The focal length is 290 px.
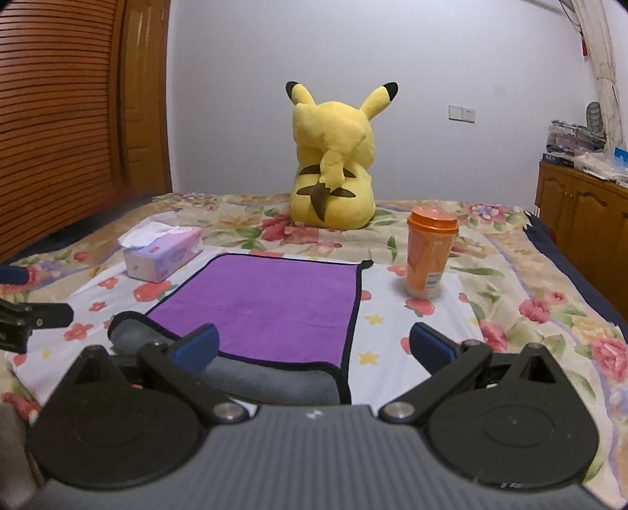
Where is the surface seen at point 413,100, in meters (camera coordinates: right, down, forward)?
(0.576, -0.931, 1.475)

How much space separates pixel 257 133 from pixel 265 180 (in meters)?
0.32

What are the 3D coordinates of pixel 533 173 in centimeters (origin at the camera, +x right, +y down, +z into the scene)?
(141.9, -55.1, 145.6)

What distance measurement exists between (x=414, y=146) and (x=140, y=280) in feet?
5.28

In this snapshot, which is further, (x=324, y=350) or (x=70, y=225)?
(x=70, y=225)

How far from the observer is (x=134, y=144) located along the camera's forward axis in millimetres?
1505

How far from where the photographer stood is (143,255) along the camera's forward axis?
0.46m

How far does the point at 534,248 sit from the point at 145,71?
230.0 cm

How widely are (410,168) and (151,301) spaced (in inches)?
63.58

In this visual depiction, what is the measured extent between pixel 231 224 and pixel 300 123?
0.37m

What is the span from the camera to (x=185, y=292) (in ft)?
1.47

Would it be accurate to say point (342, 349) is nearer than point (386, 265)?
Yes

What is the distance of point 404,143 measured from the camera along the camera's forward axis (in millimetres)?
1598

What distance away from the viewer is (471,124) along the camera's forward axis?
1.45 metres

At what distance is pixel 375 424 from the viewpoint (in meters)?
0.05

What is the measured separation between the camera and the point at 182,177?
6.417 ft

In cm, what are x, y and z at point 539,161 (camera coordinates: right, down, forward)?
(145.5, -62.7, 141.0)

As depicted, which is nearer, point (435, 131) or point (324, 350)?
point (324, 350)

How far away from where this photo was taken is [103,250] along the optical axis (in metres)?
0.61

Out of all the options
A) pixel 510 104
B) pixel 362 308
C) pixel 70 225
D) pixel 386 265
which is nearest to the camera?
pixel 362 308

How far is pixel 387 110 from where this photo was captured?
1533mm

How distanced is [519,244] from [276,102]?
1.56m

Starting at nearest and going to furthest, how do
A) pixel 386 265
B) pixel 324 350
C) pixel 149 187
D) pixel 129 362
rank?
pixel 129 362 → pixel 324 350 → pixel 386 265 → pixel 149 187
